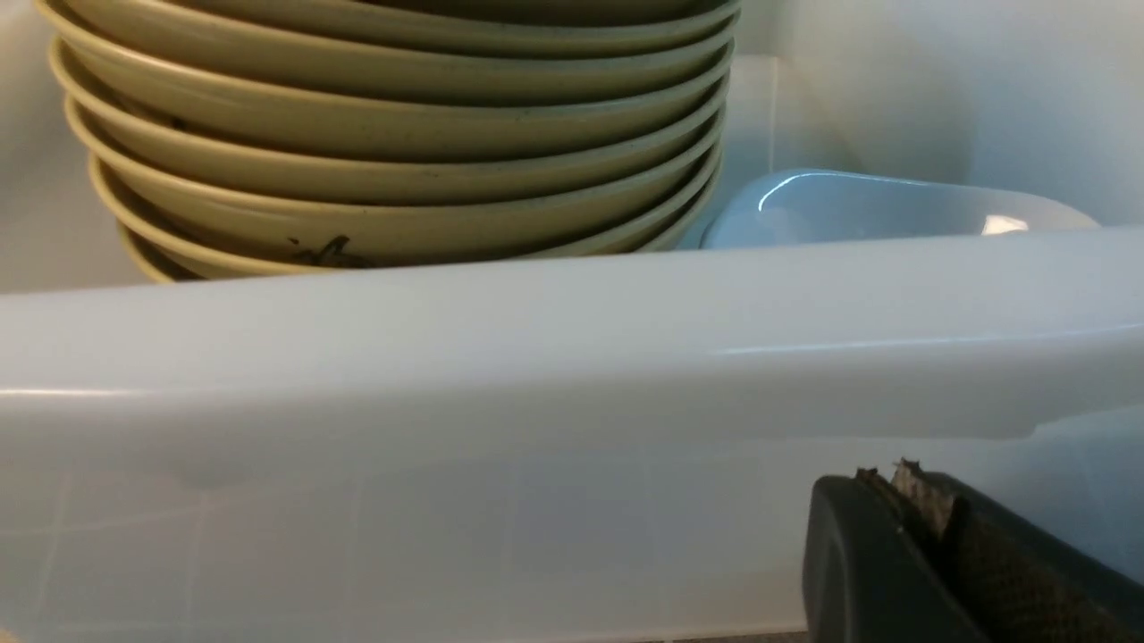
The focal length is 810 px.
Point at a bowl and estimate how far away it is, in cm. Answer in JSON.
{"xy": [208, 41], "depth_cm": 18.6}
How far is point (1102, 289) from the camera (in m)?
0.132
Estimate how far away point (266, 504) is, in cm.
14.1
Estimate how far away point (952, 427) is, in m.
0.134
